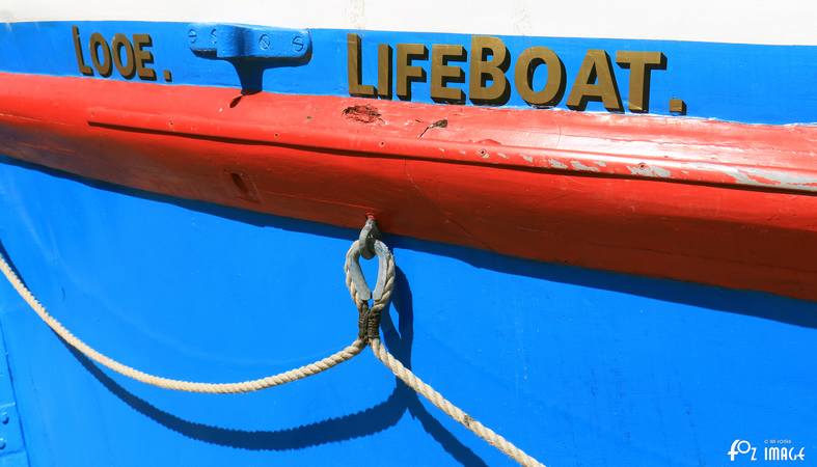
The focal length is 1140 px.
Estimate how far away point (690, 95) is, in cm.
127.9
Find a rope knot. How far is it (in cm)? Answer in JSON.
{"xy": [361, 284], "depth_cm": 149.9}
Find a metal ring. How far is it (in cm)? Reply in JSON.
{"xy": [359, 272], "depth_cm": 149.6}
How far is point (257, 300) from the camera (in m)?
1.674
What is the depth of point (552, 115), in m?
1.341
